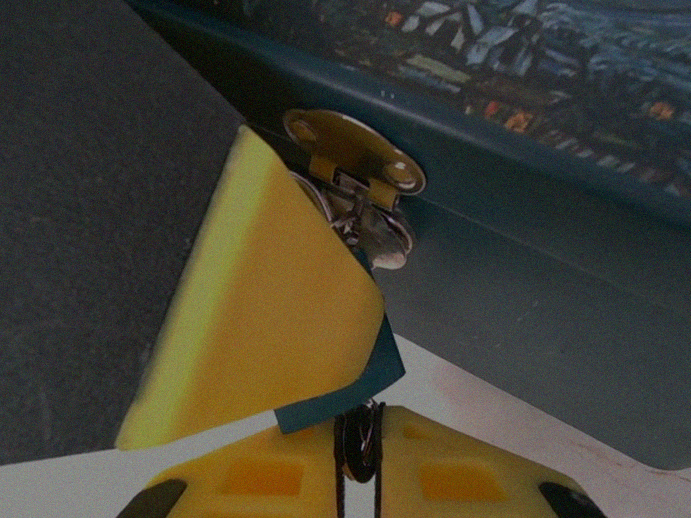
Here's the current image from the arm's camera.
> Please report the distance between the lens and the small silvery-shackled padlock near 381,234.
Maybe 9.3 cm.
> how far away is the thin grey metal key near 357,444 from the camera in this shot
I'd estimate 8.3 cm.
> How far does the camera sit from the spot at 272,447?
It's 7.3 cm away.
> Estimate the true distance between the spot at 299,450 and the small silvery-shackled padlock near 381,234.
approx 4.3 cm
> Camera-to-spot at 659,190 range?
That's 6.1 cm.
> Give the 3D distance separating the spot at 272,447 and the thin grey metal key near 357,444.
1.7 cm or so.
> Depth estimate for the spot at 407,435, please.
7.9 cm from the camera.
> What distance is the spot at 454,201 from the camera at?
Roughly 7.7 cm from the viewpoint.
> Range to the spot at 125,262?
Its depth is about 4.7 cm.
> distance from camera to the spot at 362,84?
About 6.9 cm from the camera.
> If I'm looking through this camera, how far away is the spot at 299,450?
The depth is 7.2 cm.
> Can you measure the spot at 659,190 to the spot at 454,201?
That's roughly 2.9 cm.
